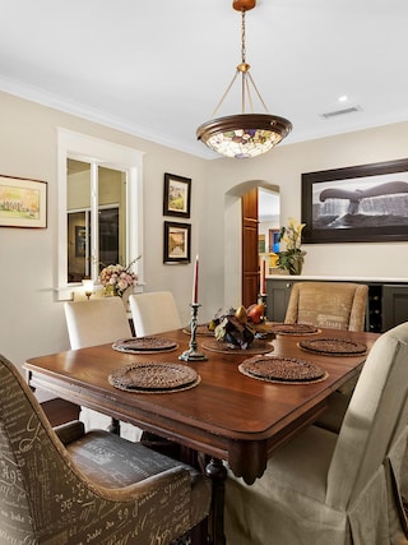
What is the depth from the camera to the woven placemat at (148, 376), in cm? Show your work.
Edge pixels: (108, 377), (200, 377)
Actual size across the view ≈ 32.6 cm
Size in the image = 200 − 108 = 92 px
Focal length ≈ 410 px
Distance from the camera = focal length × actual size ÷ size in the image = 410 × 32.6 ÷ 92 = 145.3 cm
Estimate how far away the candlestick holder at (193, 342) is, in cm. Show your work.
Edge pixels: (192, 302), (200, 361)
Actual size across the view ≈ 25.5 cm
Size in the image = √((200 − 192)² + (361 − 302)²) = 60 px
Distance from the camera = focal length × actual size ÷ size in the image = 410 × 25.5 ÷ 60 = 174.2 cm
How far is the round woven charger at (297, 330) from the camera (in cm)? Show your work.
Edge pixels: (271, 329), (319, 329)
Actual size across the view ≈ 28.5 cm
Size in the image = 319 − 271 = 48 px
Distance from the camera = focal length × actual size ÷ size in the image = 410 × 28.5 ÷ 48 = 243.4 cm
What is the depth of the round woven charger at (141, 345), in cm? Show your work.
Edge pixels: (112, 346), (177, 343)
Actual size across the view ≈ 32.2 cm
Size in the image = √((177 − 112)² + (346 − 343)²) = 65 px
Distance from the camera = focal length × actual size ÷ size in the image = 410 × 32.2 ÷ 65 = 203.1 cm
